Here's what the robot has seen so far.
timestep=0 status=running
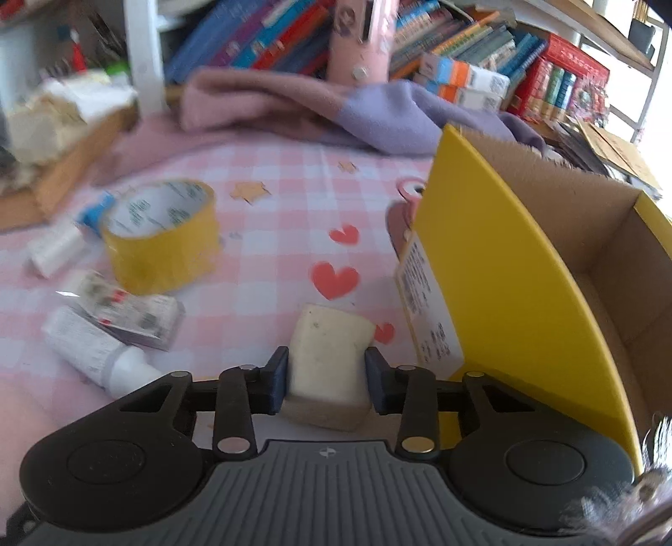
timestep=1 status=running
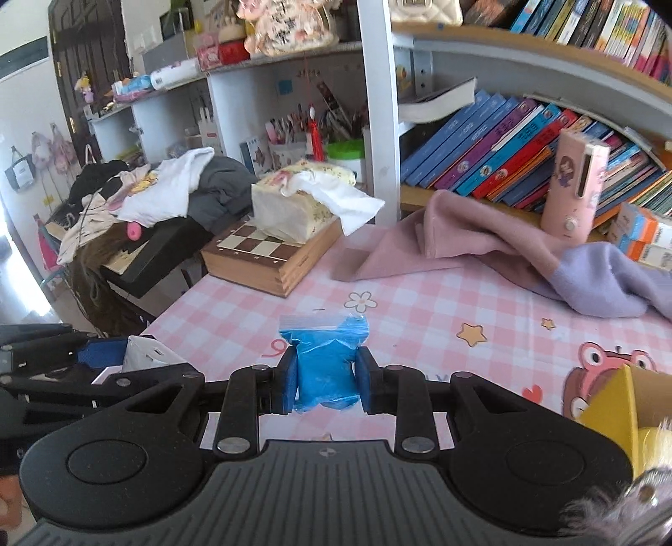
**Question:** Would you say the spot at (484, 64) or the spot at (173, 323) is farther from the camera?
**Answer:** spot at (484, 64)

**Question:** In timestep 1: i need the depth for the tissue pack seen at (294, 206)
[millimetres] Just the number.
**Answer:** 364

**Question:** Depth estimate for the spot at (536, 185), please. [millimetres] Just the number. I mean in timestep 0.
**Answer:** 161

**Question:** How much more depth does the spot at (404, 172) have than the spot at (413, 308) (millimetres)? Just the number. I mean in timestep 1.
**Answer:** 163

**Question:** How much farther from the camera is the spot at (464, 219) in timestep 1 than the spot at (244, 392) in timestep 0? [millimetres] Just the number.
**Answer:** 302

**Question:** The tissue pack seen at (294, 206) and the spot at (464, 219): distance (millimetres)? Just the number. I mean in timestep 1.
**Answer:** 222

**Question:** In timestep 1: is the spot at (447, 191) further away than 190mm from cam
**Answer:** yes

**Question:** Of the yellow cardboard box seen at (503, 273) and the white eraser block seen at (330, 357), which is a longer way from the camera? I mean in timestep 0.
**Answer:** white eraser block

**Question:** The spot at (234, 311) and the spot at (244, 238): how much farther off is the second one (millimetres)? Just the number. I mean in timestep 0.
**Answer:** 42

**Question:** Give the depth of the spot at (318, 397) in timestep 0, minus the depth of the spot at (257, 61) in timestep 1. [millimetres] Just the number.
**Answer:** -366

